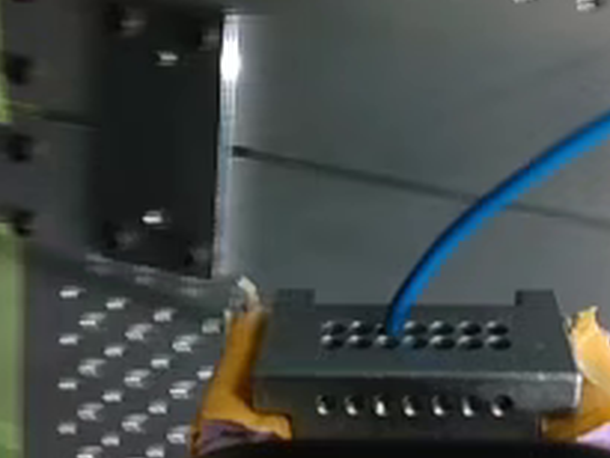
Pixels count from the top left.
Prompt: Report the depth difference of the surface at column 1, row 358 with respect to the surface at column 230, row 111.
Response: 6.7 cm

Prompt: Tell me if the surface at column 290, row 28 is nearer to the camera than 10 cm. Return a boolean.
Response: false

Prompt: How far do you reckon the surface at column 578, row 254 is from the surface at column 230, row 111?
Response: 13.0 cm

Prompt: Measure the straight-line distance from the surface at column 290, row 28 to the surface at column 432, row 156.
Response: 6.5 cm

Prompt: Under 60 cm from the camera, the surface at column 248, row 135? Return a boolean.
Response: true

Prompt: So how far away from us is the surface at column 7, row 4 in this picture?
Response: 34.0 cm

